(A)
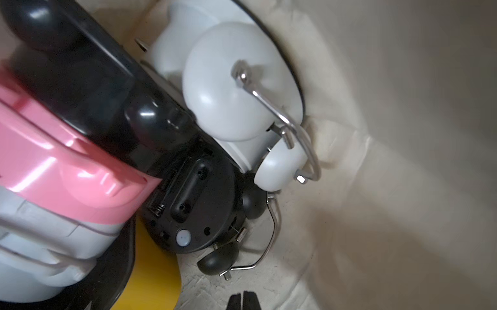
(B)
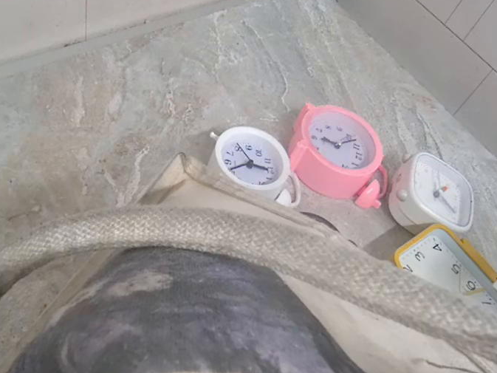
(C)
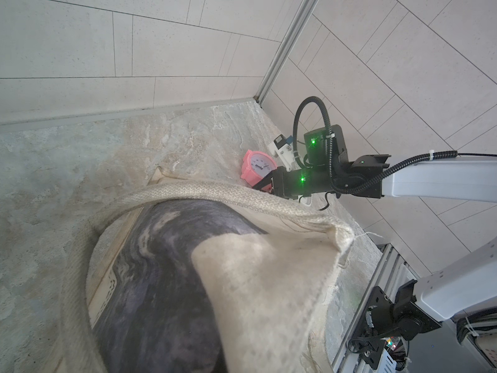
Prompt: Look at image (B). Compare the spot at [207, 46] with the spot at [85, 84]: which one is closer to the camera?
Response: It looks like the spot at [85, 84] is nearer.

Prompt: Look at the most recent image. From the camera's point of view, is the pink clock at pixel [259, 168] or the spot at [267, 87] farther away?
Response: It's the spot at [267, 87].

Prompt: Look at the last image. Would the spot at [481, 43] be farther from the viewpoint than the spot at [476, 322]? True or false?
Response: False.

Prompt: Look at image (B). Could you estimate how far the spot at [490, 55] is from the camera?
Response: The camera is 76.8 centimetres from the spot at [490, 55].

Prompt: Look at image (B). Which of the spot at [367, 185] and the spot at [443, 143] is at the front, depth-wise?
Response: Looks like the spot at [367, 185].

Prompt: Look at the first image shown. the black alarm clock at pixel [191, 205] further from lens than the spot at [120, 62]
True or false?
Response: True.

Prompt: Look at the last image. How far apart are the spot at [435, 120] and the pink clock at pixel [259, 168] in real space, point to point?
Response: Roughly 47.8 centimetres.

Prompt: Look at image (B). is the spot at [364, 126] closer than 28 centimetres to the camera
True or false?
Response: False.

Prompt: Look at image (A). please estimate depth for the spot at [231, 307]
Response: Looks like 7.6 centimetres.

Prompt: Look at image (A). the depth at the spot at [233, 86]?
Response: Somewhere near 9.7 centimetres.

